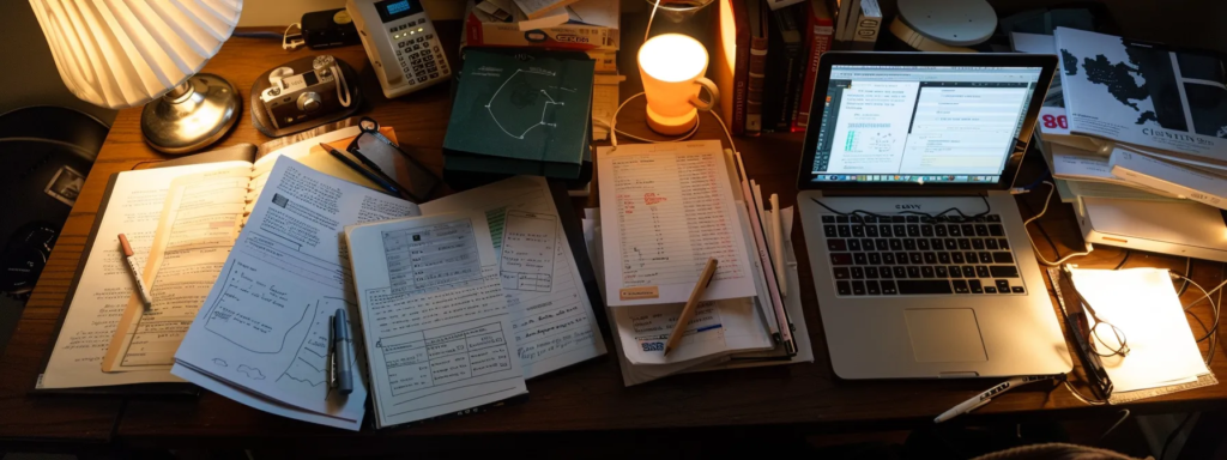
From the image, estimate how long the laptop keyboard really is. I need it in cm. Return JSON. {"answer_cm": 23.3}
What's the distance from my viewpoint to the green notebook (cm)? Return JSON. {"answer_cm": 113.8}
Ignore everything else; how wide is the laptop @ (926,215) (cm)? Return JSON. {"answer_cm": 25.7}
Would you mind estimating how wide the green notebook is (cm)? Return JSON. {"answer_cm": 19.1}
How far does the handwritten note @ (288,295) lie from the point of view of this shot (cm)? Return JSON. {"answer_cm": 102.5}
